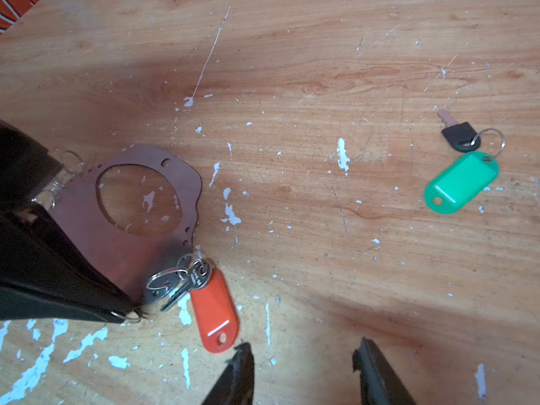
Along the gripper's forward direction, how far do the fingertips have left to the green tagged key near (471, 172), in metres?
About 0.085 metres.
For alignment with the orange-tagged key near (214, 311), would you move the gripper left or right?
It's left for the orange-tagged key near (214, 311).
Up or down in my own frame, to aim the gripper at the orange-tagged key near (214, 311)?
Go down.
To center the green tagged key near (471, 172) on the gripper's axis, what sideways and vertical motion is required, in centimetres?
Move the gripper 9.8 centimetres right and 3.9 centimetres up.
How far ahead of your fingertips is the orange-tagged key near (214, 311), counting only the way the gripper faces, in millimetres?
I'd say 47 millimetres.
